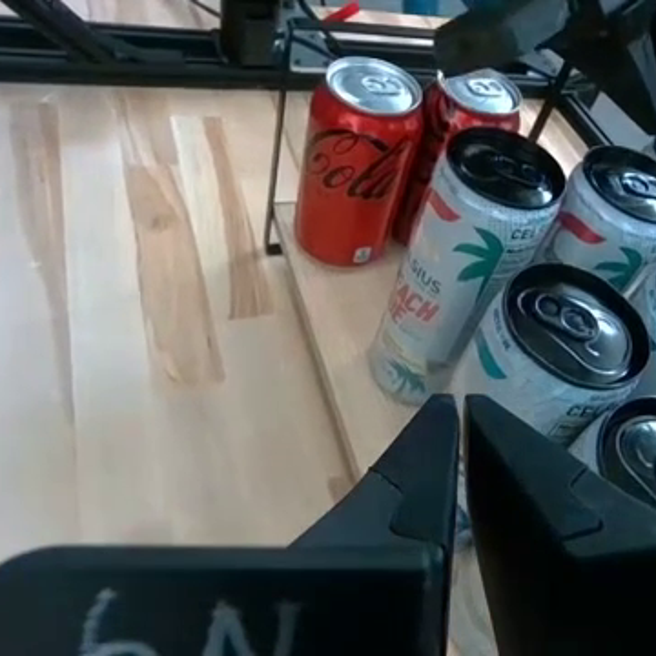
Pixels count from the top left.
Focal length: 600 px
If a sheet slid horizontally across the camera's lens and covered the red aluminium cola can at pixel 367,99 before the slim energy drink can at pixel 625,199, which side did it come in from, left or right? Answer: left
After trading the spots of the red aluminium cola can at pixel 367,99 and the slim energy drink can at pixel 625,199, which way would the slim energy drink can at pixel 625,199 have moved in the picture, right or left? Answer: left
